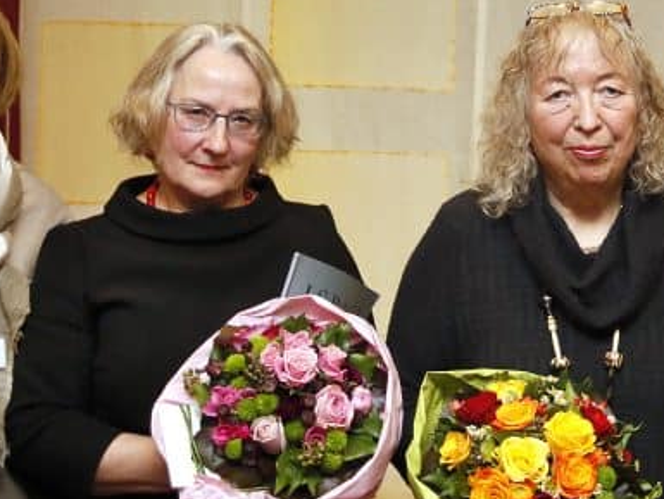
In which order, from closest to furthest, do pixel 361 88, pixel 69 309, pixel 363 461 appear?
pixel 363 461, pixel 69 309, pixel 361 88

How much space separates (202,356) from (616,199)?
2.99ft

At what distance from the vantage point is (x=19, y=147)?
415 centimetres

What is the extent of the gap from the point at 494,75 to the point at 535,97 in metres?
1.66

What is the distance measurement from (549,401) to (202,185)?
0.78 meters

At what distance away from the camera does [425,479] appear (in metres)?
2.09

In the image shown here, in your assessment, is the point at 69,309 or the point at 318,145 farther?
the point at 318,145

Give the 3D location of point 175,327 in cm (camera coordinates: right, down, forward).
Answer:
(-29, 14, 235)

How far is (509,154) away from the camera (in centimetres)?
252

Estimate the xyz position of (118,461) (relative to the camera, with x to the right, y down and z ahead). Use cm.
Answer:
(-38, 38, 226)

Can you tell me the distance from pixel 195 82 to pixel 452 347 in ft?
2.33

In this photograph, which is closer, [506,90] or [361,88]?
[506,90]

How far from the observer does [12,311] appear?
244 cm

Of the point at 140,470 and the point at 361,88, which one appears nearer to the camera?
the point at 140,470

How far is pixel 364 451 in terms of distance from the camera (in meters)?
1.99

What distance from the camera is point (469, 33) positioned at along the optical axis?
161 inches

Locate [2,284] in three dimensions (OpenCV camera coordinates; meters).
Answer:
(-0.63, 0.07, 2.47)

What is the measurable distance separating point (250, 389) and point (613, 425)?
1.95 feet

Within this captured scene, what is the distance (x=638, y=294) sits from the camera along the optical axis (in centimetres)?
231

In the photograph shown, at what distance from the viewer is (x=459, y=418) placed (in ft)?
6.88

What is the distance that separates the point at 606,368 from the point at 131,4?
241cm

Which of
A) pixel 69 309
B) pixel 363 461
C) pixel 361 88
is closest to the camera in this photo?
pixel 363 461

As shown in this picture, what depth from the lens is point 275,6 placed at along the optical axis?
4130 mm
